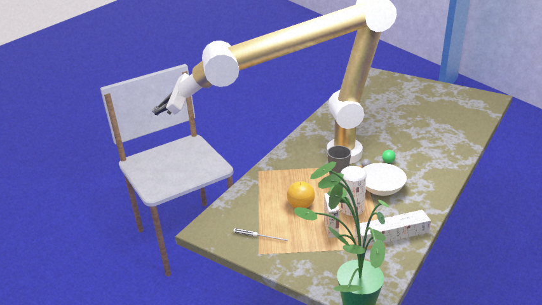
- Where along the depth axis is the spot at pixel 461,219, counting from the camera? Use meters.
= 2.76
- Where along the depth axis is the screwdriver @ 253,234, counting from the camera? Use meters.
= 1.34
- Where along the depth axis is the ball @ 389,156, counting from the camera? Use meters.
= 1.56
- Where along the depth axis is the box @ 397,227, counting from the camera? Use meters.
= 1.29
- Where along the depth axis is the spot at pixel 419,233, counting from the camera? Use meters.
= 1.32
